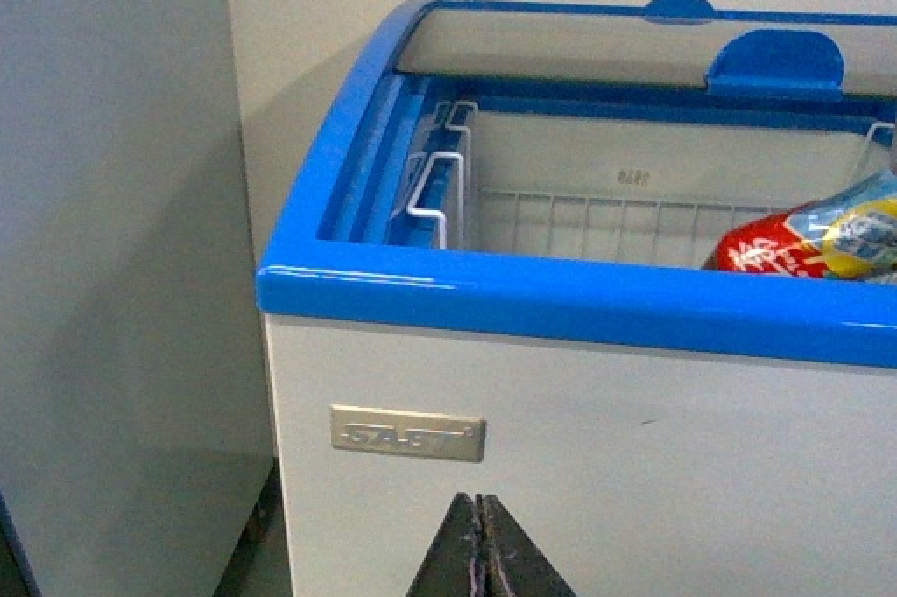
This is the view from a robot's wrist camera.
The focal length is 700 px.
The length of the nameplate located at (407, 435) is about 68 mm.
